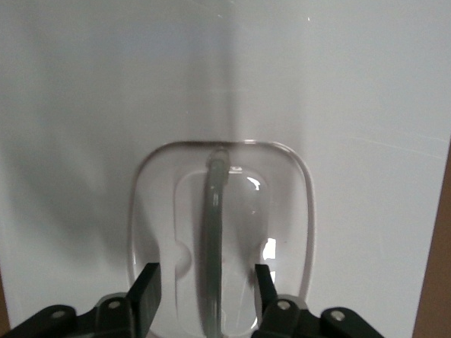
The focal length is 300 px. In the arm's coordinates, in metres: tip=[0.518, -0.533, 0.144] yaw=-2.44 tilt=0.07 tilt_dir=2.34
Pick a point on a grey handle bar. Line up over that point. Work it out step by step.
Grey handle bar: at (215, 224)
Where the gripper would land: (208, 282)
Offset right in the image ≈ 0.005 m
Offset up in the image ≈ 0.035 m
Image right, in the arm's axes = (cos(yaw), sin(yaw)) = (cos(-2.44), sin(-2.44)) = (-0.764, -0.645)
Image up, in the arm's axes = (-sin(yaw), cos(yaw)) = (0.645, -0.764)
Move = offset right × image right + offset up × image up = 0.005 × (-0.764, -0.645) + 0.035 × (0.645, -0.764) = (0.019, -0.030) m
New position = tip + move = (0.518, -0.533) + (0.019, -0.030) = (0.537, -0.563) m
Length of the move = √(0.019² + (-0.030)²) = 0.036 m
Lined up before the move (within 0.02 m)? 0.036 ≥ 0.02, so no
